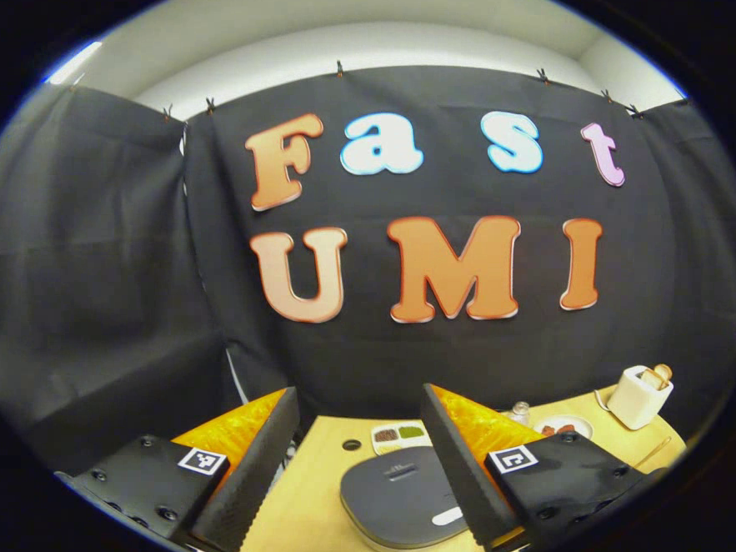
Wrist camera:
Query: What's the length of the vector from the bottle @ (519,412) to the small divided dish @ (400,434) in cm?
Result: Approx. 35.5 centimetres
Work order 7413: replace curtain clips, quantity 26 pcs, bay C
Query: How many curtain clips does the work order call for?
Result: The work order calls for 26 pcs.
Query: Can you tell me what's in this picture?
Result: A fisheye view shows two black and yellow gripper jaws over a light wooden table with a dark-lidded appliance, a toaster and some dishes, in front of a black curtain with large letters on it.
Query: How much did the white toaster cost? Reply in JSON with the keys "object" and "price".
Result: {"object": "white toaster", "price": "cannot tell from the photo"}
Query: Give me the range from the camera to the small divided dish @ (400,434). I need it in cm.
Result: Approx. 64.5 centimetres
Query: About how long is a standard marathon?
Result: A standard marathon is about 42.2 kilometres long.
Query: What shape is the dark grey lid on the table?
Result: It is a rectangle with well-rounded corners.
